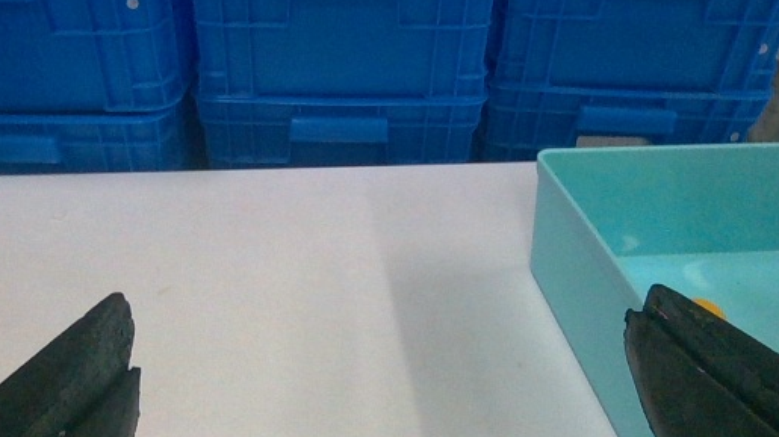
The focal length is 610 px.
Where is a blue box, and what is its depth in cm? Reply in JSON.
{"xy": [254, 132], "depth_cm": 66.1}
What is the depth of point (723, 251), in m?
0.49
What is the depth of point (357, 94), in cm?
64.2
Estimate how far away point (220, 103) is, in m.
0.64
